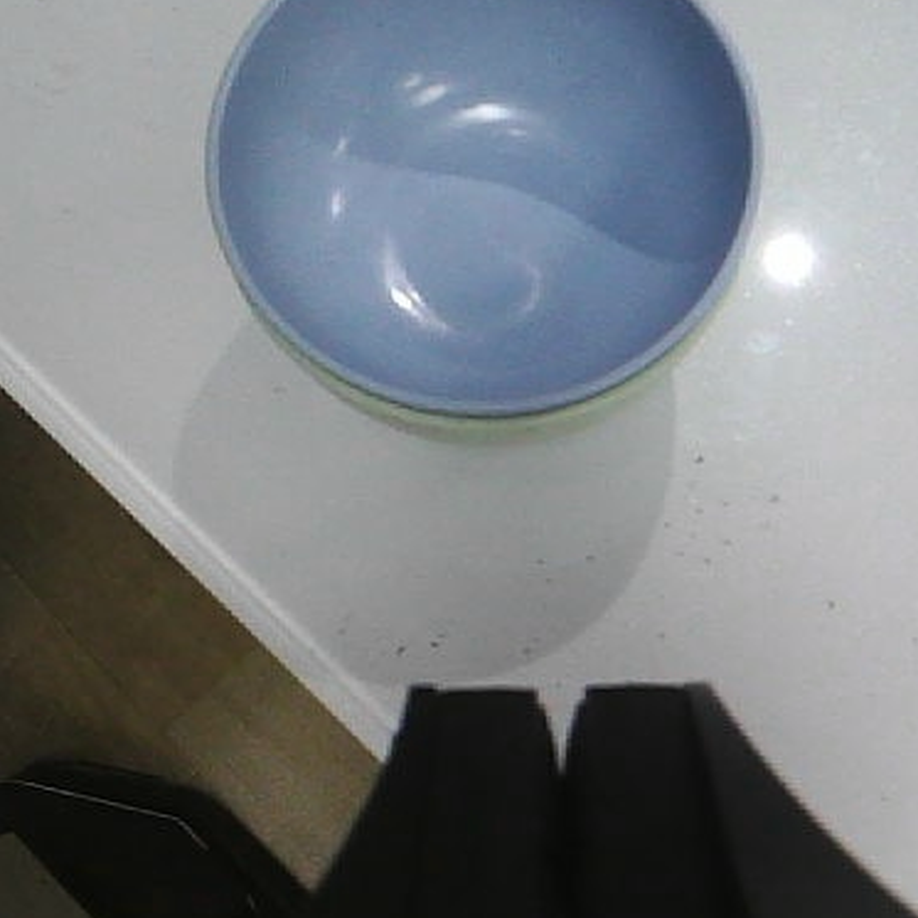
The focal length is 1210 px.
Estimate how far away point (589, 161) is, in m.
0.34
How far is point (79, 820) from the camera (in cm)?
91.3
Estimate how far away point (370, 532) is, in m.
0.33
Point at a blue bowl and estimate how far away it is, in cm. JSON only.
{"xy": [483, 134], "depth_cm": 34.8}
